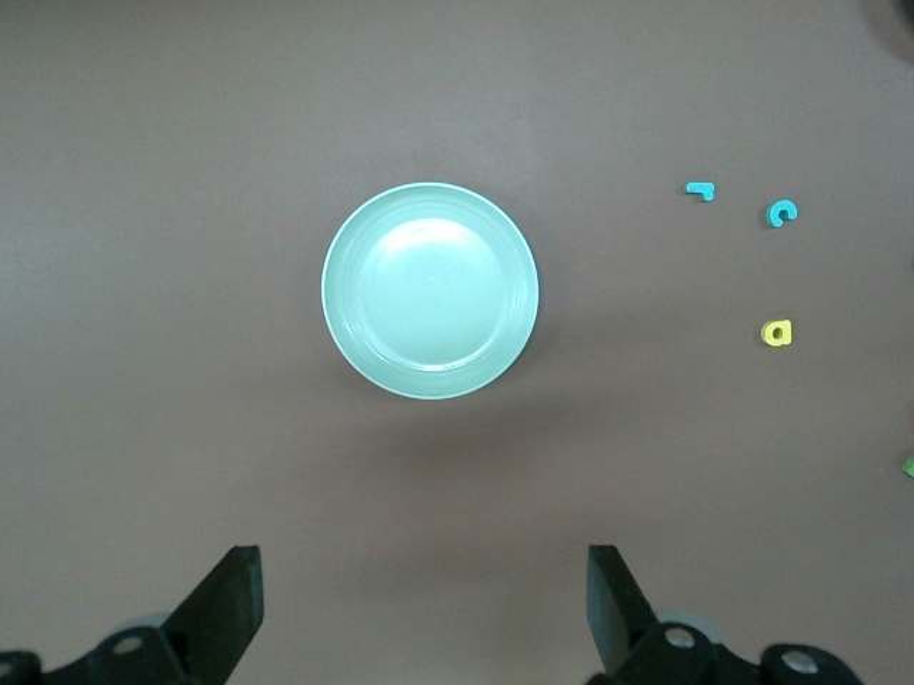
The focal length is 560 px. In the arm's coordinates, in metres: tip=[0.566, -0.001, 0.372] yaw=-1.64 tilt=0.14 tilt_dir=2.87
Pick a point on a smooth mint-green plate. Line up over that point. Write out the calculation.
Smooth mint-green plate: at (430, 291)
Where the gripper would land: (461, 327)
Error right in the image ≈ -0.027 m
Error up in the image ≈ 0.034 m
Image right, in the arm's axes = (cos(yaw), sin(yaw)) = (cos(-1.64), sin(-1.64)) = (-0.069, -0.998)
Image up, in the arm's axes = (-sin(yaw), cos(yaw)) = (0.998, -0.069)
Move = error right · image right + error up · image up = -0.027 · (-0.069, -0.998) + 0.034 · (0.998, -0.069) = (0.036, 0.025) m
New position = tip + move = (0.566, -0.001) + (0.036, 0.025) = (0.602, 0.024) m
Distance to move = √(0.036² + 0.025²) = 0.044 m
Lined up to begin with (within 0.02 m)? 0.044 ≥ 0.02, so no
